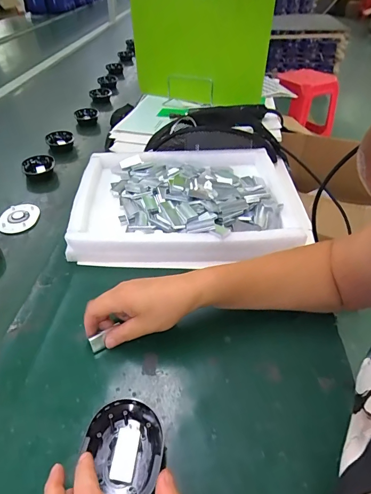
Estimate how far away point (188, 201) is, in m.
0.575
